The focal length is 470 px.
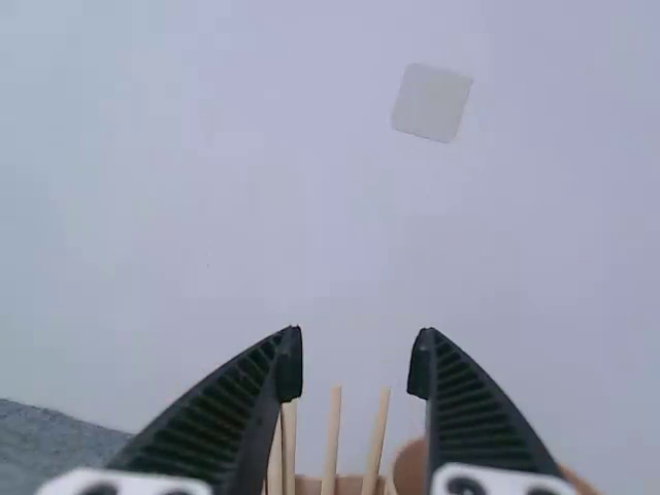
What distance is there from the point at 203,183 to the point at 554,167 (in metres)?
0.283

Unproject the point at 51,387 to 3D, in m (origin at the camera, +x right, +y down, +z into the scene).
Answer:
(-0.256, 0.136, 0.442)

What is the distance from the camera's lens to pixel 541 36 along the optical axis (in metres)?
0.359

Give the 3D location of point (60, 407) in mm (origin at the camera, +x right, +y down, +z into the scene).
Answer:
(-248, 156, 443)

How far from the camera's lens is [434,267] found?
383mm

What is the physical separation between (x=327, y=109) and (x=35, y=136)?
259 millimetres

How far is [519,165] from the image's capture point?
368 mm

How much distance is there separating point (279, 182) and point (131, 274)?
6.23 inches

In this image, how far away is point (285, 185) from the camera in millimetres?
388

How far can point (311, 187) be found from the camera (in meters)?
0.386

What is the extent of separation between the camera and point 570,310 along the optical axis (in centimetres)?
37.4

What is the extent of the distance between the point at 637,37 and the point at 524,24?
9.0 centimetres

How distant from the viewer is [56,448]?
39.9 centimetres

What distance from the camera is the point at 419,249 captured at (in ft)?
1.253

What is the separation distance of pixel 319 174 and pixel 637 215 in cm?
25.1

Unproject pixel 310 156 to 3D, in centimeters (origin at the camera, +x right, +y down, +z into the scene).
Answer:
(-1.0, -7.0, 38.3)

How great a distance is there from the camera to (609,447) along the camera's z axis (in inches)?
15.06

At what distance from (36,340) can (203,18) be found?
328mm
